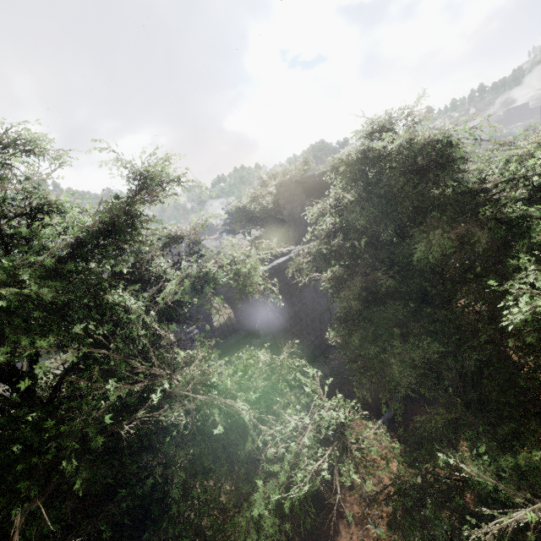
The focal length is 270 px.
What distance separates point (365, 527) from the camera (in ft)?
20.7

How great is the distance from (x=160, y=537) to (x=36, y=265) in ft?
11.5

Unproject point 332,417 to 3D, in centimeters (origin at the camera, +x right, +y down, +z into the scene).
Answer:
(72, 170, 313)

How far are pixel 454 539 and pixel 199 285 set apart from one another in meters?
7.45

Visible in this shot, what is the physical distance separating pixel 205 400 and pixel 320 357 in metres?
10.3

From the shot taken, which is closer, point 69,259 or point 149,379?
point 149,379

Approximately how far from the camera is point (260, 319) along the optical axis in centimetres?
1074

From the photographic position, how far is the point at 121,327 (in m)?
4.51

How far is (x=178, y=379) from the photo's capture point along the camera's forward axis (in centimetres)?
300

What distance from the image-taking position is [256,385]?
4.03 meters

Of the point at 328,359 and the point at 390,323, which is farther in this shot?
the point at 328,359

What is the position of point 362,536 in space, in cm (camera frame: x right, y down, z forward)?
(211, 611, 622)

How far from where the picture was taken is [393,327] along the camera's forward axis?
554cm

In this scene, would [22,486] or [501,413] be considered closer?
[22,486]

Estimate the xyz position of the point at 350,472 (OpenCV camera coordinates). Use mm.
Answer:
(810, 2054, 2744)

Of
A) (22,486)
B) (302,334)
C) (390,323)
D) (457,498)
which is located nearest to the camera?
(22,486)

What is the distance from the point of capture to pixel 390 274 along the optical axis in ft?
17.4

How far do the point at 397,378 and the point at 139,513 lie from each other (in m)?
4.15

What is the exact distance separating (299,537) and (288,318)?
22.0 ft

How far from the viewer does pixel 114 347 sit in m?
3.99

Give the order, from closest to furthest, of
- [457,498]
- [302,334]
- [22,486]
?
[22,486]
[457,498]
[302,334]

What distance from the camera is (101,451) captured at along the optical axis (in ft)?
7.52

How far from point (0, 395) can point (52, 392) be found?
1.02 metres
